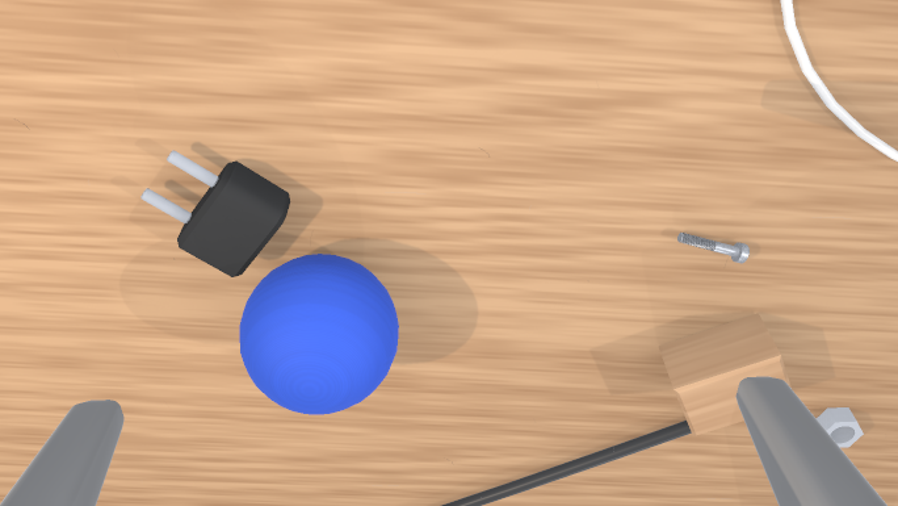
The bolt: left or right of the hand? Right
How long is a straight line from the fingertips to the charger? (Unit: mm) About 168 mm
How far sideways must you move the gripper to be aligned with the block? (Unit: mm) Right 112 mm
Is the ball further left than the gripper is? Yes
